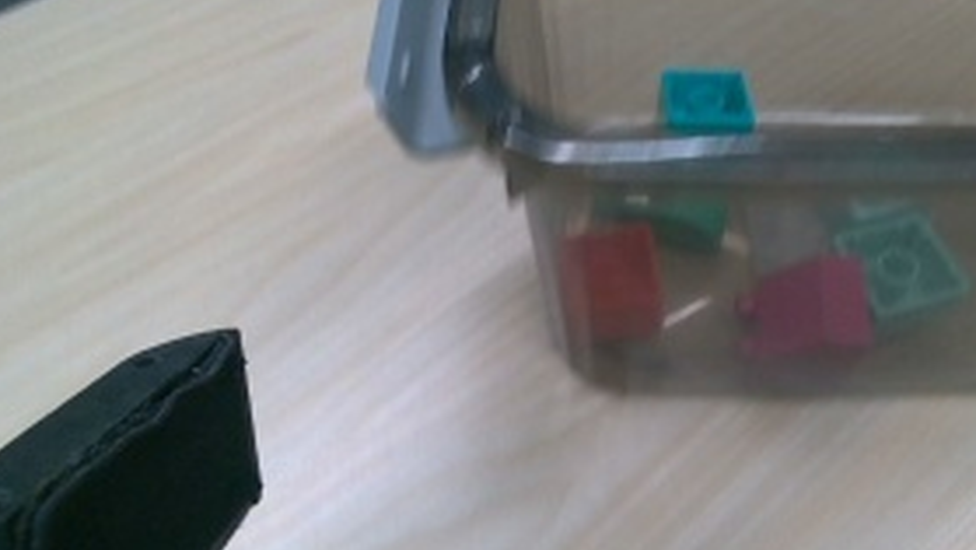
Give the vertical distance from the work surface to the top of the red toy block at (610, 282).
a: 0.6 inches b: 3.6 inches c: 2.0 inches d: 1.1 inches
b
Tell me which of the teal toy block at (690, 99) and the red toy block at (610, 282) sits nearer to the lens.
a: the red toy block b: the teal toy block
a
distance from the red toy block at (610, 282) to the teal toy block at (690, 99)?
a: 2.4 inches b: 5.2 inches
b
